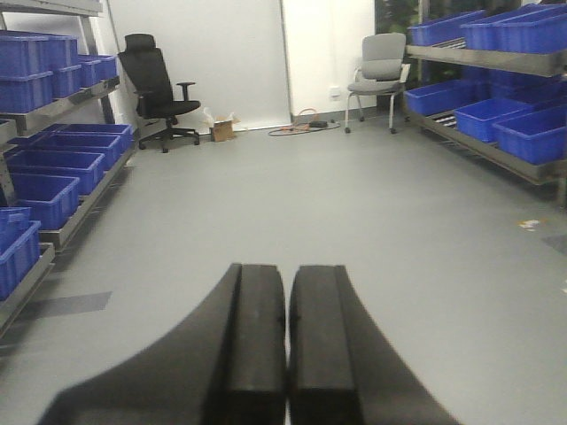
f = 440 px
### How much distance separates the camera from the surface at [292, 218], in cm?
About 255.6 cm

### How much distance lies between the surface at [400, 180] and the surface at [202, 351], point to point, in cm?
About 295.6 cm

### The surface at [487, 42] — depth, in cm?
About 257.7 cm

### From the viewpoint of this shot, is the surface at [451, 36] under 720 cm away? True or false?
True

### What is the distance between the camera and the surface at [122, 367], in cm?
About 8.4 cm

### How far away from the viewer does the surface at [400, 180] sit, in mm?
About 2905 mm

